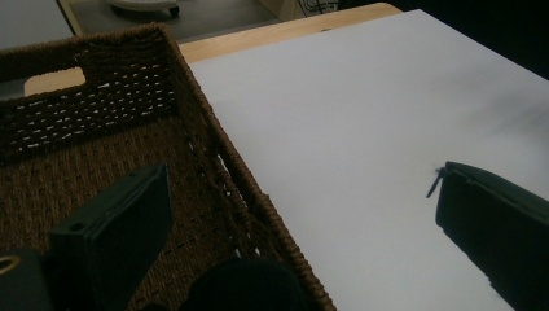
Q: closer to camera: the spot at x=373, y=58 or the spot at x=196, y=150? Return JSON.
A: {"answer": "spot at x=196, y=150"}
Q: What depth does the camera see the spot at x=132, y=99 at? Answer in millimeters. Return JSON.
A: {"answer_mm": 340}
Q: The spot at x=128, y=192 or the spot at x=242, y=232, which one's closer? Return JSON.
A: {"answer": "spot at x=128, y=192"}
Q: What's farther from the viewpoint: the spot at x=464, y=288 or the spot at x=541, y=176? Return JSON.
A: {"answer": "spot at x=541, y=176"}
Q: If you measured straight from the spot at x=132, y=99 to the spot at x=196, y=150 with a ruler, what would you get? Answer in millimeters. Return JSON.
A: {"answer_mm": 107}
